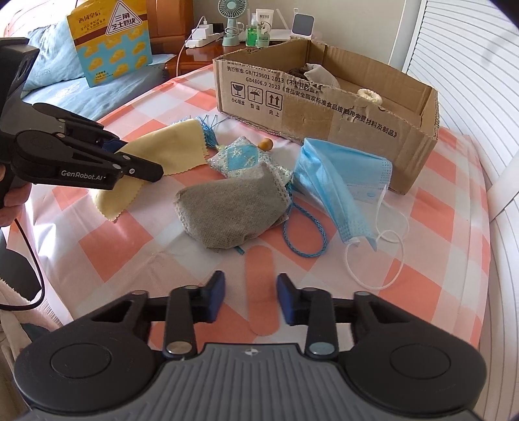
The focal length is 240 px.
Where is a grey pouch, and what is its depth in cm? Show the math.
Position in the image: (222, 214)
Opposite edges: (183, 226), (286, 191)
Apparent span = sqrt((286 - 183)**2 + (226 - 191)**2) = 109 px
Physical span ~ 8.6 cm
Distance from the camera = focal length * physical span / apparent span = 240 * 8.6 / 109 = 18.9 cm
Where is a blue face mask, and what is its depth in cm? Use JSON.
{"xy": [336, 174], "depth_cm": 15.9}
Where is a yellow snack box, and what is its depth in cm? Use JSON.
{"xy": [119, 41], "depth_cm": 49.4}
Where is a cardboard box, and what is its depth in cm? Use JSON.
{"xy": [256, 91], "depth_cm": 23.2}
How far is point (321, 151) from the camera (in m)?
0.178
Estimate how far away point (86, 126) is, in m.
0.172
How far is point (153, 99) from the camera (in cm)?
31.9
